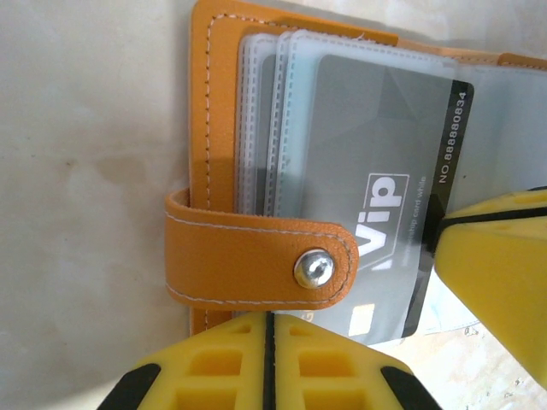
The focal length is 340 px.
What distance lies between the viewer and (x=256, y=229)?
2.74 inches

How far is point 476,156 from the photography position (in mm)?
107

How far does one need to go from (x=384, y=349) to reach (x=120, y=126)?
0.125m

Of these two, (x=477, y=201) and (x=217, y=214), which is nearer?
(x=217, y=214)

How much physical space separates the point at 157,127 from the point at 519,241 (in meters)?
0.087

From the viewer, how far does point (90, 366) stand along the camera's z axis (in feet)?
0.274

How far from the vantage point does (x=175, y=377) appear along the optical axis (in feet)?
0.197

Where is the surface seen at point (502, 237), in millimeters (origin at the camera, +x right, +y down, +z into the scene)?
(56, 7, 80)

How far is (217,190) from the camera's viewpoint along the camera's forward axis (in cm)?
8.0

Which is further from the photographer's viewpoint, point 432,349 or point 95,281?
point 432,349

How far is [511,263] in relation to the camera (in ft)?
0.256

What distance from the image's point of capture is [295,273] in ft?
0.239

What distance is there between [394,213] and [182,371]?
71 mm

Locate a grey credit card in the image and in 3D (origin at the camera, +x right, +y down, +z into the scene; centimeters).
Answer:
(376, 154), at (2.9, -1.5, 9.1)

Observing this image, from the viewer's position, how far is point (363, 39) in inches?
3.51

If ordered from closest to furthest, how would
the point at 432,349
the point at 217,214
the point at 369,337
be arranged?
the point at 217,214 → the point at 369,337 → the point at 432,349

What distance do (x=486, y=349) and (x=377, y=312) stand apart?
111 millimetres

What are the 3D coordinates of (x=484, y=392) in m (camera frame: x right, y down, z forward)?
(0.120, 0.102, 0.184)
